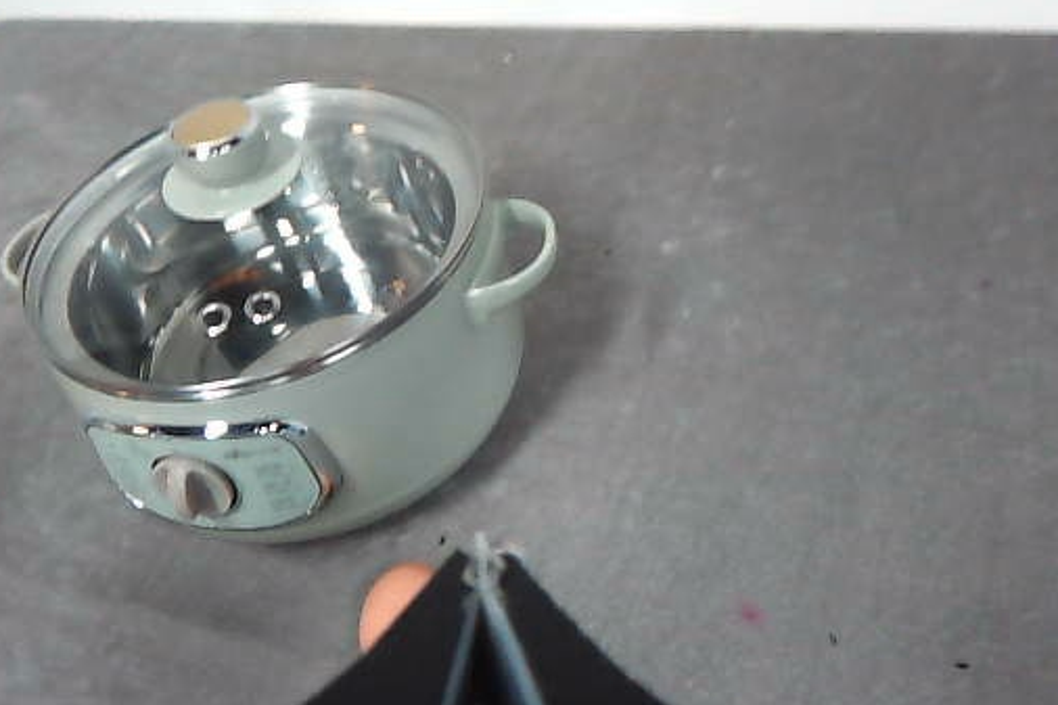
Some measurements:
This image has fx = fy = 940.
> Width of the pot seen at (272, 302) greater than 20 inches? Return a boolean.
false
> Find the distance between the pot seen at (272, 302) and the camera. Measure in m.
about 0.561 meters
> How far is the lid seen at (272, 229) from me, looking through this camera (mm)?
about 539 millimeters
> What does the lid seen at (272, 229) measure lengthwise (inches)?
about 9.2 inches
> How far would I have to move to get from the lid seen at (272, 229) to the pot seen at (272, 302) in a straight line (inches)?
about 1.8 inches
